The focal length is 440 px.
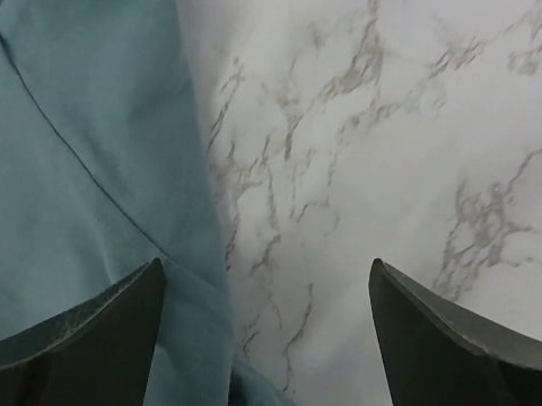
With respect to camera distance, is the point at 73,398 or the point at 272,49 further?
the point at 272,49

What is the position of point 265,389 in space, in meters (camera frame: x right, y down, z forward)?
(-0.002, 0.069, 0.161)

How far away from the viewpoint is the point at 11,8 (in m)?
0.157

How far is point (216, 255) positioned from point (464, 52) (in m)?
0.125

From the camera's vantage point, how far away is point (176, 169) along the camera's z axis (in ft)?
0.533

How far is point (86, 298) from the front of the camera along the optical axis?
0.163 m

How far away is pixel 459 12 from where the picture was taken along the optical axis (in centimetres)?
17.3

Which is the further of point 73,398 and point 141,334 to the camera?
point 141,334

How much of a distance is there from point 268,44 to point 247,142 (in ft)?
0.129

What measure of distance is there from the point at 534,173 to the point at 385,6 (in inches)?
3.46

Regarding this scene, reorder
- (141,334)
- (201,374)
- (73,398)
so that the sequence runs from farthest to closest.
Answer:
(201,374)
(141,334)
(73,398)

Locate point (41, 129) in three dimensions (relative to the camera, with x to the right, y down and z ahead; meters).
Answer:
(-0.085, -0.027, 0.162)

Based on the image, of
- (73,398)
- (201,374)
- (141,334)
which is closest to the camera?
(73,398)

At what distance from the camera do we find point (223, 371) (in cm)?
15.6

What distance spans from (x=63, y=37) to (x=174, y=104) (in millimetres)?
46

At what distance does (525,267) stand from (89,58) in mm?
183

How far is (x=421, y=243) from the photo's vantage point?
0.565 ft

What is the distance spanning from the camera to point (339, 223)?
0.173m

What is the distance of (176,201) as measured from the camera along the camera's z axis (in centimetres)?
16.1

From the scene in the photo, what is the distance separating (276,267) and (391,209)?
5.0cm

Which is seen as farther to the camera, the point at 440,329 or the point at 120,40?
the point at 120,40

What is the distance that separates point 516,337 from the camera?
84mm

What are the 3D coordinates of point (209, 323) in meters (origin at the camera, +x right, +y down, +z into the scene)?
(-0.023, 0.044, 0.161)
